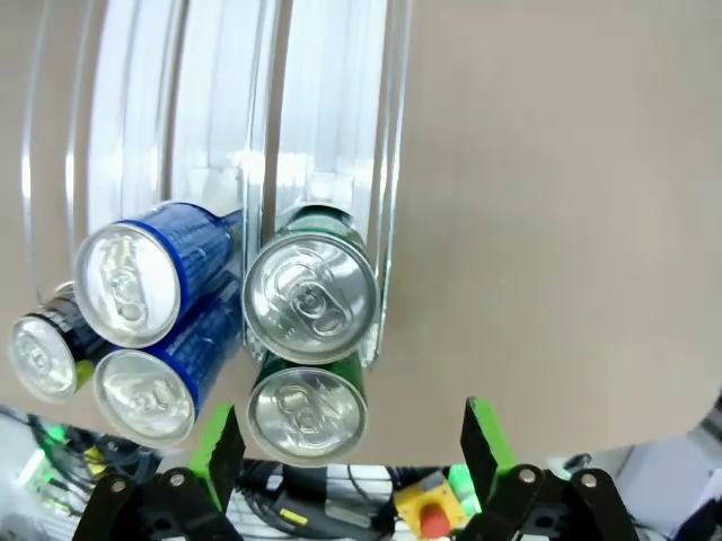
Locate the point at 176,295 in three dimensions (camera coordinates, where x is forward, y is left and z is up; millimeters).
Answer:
(150, 72, -6)

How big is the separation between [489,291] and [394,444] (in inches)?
6.19

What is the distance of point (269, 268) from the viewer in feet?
0.486

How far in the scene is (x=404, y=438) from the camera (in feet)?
1.124

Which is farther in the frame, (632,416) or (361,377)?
(632,416)

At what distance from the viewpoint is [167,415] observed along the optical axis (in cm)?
16.3

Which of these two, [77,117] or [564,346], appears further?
[564,346]

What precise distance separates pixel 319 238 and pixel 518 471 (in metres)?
0.101

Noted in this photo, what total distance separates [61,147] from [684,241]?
1.825 feet

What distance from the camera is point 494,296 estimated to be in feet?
1.013

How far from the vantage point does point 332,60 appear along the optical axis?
0.249 m

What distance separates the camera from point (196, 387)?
0.168 metres

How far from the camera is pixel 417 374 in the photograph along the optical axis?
324 millimetres

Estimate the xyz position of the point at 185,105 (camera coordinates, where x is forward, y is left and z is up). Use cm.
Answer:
(25.1, 12.2, 12.2)

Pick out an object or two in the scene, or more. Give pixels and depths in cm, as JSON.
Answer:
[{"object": "green Chilsung cans", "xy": [310, 295], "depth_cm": 15.1}]

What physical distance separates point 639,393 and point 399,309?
28.3cm

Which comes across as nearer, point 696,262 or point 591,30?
point 591,30

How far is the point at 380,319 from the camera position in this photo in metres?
0.304
